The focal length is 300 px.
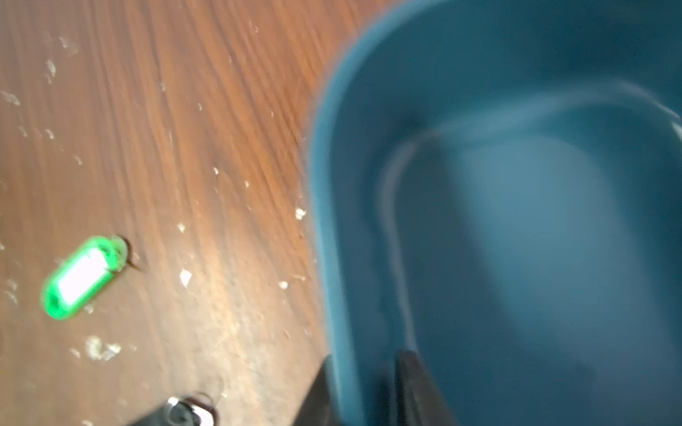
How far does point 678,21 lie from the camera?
91 mm

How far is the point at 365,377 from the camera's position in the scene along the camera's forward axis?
73mm

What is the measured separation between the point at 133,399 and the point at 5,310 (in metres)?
0.09

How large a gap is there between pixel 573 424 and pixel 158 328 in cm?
18.3

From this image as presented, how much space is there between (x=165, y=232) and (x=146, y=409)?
7.7 cm

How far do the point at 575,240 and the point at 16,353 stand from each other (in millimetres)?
273

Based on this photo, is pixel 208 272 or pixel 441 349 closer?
pixel 441 349

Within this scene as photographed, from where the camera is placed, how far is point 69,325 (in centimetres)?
16.0

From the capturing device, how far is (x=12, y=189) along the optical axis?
183 mm

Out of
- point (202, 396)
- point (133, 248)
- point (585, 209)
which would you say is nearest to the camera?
point (585, 209)

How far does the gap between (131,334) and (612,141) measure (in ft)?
0.78

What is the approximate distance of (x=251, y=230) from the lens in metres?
0.15

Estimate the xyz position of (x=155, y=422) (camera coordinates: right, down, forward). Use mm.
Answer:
(-83, 88, 141)

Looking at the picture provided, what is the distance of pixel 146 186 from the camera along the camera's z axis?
6.60 inches

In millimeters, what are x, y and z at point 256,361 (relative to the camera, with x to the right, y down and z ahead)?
(-38, 64, 140)

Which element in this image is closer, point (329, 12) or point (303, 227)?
point (303, 227)

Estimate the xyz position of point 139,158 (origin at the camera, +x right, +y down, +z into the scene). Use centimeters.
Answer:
(-11.3, -2.9, 17.2)

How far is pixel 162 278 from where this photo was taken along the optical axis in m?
0.16

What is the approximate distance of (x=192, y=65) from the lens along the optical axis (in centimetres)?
17.7

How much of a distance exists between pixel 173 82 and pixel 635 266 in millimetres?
244

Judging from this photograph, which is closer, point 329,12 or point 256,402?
point 256,402

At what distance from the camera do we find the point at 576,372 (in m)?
0.11

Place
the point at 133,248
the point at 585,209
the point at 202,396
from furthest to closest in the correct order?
the point at 133,248
the point at 202,396
the point at 585,209
